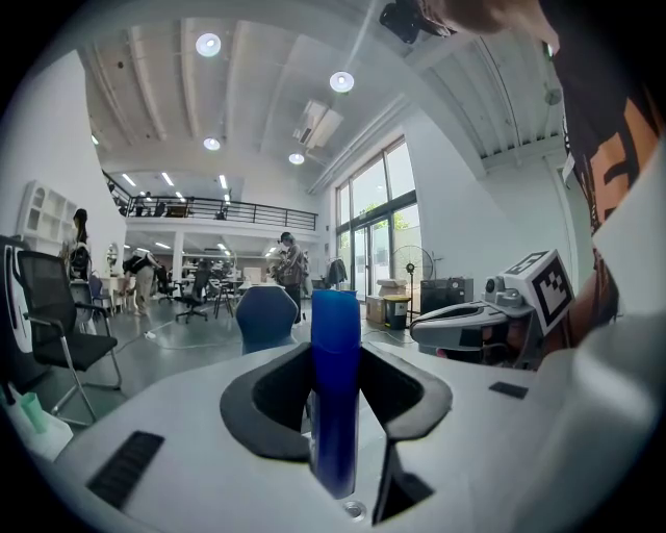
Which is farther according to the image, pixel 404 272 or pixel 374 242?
pixel 374 242

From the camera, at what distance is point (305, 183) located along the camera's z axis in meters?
6.35

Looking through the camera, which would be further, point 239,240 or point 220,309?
point 239,240

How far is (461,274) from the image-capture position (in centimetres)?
212.2

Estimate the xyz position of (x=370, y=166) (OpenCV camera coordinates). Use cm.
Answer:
(112.6, -308.4, 432.2)

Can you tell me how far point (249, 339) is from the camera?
99.0 centimetres

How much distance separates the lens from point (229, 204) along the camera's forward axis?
5.32 m

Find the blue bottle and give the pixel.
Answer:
(335, 388)

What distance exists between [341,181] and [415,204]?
318.3cm

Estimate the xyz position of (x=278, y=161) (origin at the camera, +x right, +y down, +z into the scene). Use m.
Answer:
(-2.387, -4.422, 5.771)

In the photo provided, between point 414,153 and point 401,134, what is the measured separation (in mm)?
1125

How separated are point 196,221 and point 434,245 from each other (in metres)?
6.88

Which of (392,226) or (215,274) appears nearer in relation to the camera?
(392,226)

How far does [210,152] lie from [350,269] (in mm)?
7127

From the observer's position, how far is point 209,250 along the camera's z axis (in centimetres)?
631.8

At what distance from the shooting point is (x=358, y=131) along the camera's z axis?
3.82 meters

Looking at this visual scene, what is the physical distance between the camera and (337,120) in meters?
3.43

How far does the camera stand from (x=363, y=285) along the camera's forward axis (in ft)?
15.28
